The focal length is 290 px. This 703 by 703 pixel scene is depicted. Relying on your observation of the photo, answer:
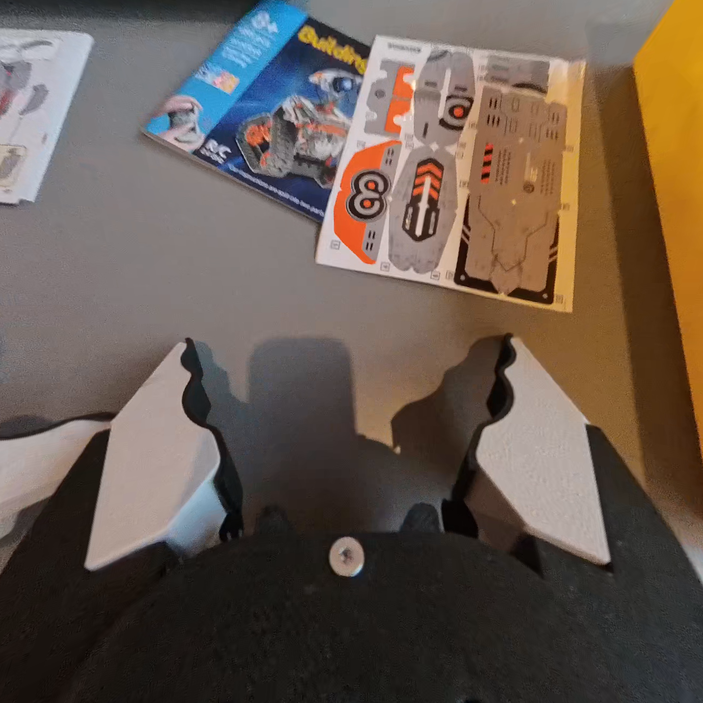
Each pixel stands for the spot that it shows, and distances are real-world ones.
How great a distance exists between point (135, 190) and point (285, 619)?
0.208 m

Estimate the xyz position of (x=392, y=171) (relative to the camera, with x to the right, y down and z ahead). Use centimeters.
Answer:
(2.3, -10.0, 16.5)

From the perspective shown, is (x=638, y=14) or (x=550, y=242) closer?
(x=550, y=242)

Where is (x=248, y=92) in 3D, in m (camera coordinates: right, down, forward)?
(-0.061, -0.153, 0.175)

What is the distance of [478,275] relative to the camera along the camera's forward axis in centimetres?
15.1

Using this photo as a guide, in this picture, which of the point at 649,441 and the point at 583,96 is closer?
the point at 649,441

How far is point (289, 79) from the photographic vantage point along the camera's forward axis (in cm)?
17.8

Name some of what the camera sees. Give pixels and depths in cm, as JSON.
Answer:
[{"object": "yellow bin", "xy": [677, 190], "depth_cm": 14.8}, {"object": "sticker sheet", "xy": [456, 171], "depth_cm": 16.5}]

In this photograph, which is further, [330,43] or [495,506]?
[330,43]

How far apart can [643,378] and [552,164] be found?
0.124 meters

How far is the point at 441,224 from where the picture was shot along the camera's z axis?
157 millimetres

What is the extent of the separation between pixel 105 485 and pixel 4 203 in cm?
19.9

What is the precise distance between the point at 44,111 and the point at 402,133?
211mm

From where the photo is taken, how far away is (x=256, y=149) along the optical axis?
167 mm

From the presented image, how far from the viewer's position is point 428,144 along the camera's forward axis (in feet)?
0.556

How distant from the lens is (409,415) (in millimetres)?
136

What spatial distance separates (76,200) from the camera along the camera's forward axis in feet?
0.531

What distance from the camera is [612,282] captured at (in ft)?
0.493
